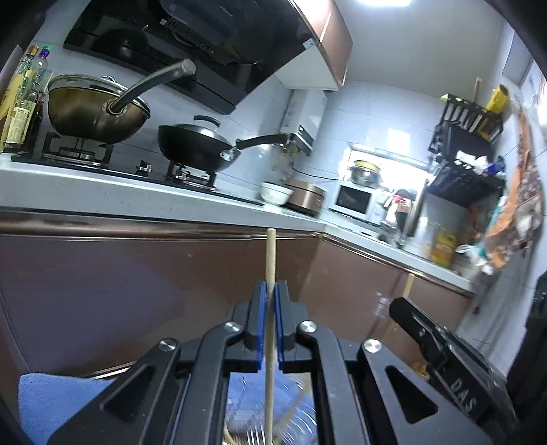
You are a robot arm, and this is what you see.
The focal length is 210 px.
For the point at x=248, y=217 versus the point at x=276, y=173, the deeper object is the point at x=276, y=173.
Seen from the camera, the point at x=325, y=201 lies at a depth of 1.60 m.
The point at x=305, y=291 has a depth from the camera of 1.09 m.
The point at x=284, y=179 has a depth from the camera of 1.64 m.
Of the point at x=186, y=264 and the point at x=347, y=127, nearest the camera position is the point at x=186, y=264.
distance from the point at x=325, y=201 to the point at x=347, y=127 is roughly 0.68 m
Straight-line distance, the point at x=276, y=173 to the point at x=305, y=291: 0.89 m.
